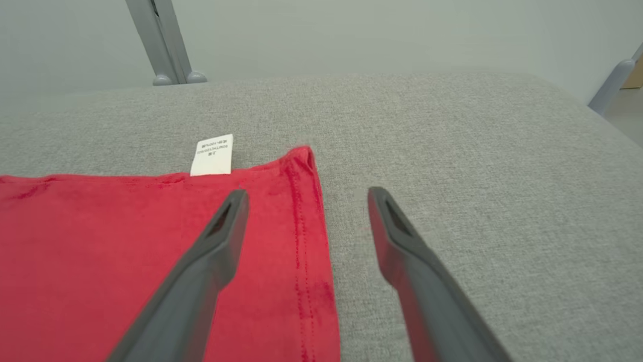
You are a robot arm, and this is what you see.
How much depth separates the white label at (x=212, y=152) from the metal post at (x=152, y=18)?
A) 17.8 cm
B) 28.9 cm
B)
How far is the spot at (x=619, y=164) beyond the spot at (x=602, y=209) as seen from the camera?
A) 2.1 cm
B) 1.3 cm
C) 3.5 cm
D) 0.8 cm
C)
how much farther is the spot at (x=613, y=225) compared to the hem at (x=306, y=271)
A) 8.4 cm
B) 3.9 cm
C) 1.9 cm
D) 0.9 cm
B)
